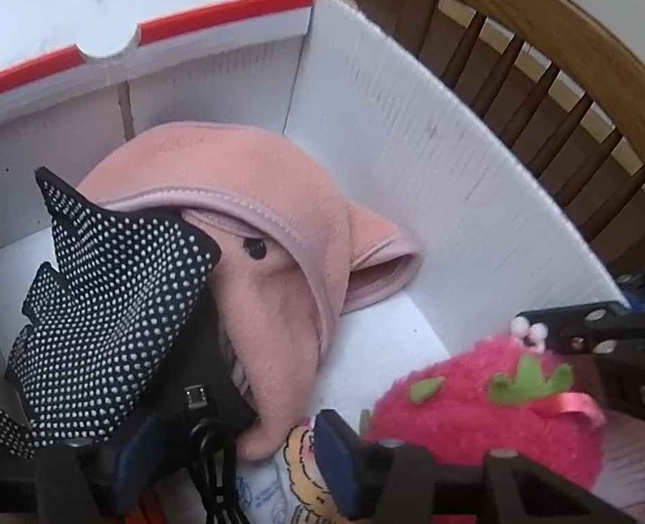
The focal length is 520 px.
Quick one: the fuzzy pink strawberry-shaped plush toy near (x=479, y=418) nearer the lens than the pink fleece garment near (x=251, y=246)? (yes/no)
yes
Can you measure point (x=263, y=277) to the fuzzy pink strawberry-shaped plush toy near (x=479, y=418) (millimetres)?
Best guess: 88mm.
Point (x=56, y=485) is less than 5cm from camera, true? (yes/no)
no
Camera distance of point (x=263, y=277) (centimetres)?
Point (x=263, y=277) sits about 18.1cm away.
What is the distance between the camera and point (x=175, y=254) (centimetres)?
16.4cm, roughly.
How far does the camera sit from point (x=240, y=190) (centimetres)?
About 18.2cm from the camera.
